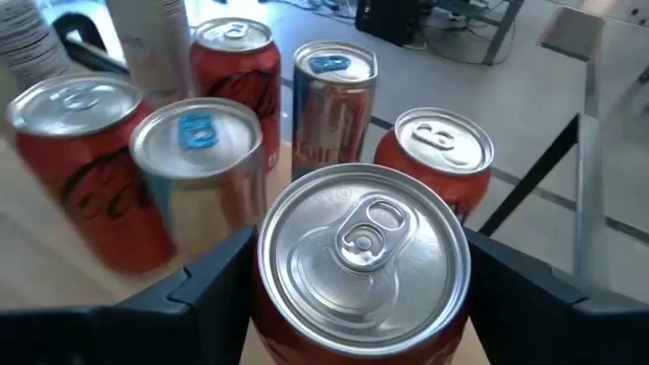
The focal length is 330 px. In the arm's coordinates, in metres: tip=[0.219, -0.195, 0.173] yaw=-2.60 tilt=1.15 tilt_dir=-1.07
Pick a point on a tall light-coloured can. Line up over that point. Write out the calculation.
Tall light-coloured can: at (197, 152)
Spot straight below the gripper: (361, 239)
Error right in the picture: about -0.064 m
Error up in the picture: about 0.037 m
Picture right, in the arm's axes = (cos(yaw), sin(yaw)) = (cos(-2.60), sin(-2.60)) = (-0.857, -0.516)
Picture up, in the arm's axes = (-sin(yaw), cos(yaw)) = (0.516, -0.857)
Move = error right * picture right + error up * picture up = -0.064 * (-0.857, -0.516) + 0.037 * (0.516, -0.857) = (0.074, 0.001) m
Target = tip + move = (0.219, -0.195) + (0.074, 0.001) = (0.293, -0.194) m
Distance to move = sqrt(0.074^2 + 0.001^2) = 0.074 m
Lined up before moving (within 0.02 m)? 0.074 >= 0.02, so no
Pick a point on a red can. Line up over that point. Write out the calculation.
Red can: at (75, 116)
Spot straight below the gripper: (361, 239)
Error right in the picture: about -0.131 m
Error up in the picture: about 0.066 m
Picture right, in the arm's axes = (cos(yaw), sin(yaw)) = (cos(-2.60), sin(-2.60)) = (-0.857, -0.516)
Picture up, in the arm's axes = (-sin(yaw), cos(yaw)) = (0.516, -0.857)
Move = error right * picture right + error up * picture up = -0.131 * (-0.857, -0.516) + 0.066 * (0.516, -0.857) = (0.146, 0.011) m
Target = tip + move = (0.219, -0.195) + (0.146, 0.011) = (0.365, -0.184) m
Distance to move = sqrt(0.146^2 + 0.011^2) = 0.146 m
Lined up before moving (within 0.02 m)? 0.146 >= 0.02, so no
